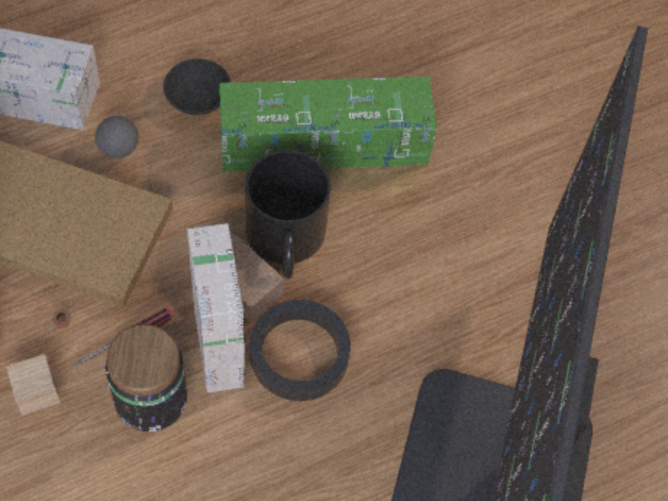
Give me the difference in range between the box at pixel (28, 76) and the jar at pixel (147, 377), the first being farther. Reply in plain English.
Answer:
Something like 0.19m.
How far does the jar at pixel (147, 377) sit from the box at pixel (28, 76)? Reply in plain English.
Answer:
About 0.39m apart.
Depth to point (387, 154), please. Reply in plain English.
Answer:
Maybe 1.28m.
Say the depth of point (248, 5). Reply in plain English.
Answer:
About 1.40m.
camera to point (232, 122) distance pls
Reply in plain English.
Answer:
1.24m.
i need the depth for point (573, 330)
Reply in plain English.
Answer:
0.82m from the camera.
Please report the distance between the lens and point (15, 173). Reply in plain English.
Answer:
The depth is 1.25m.
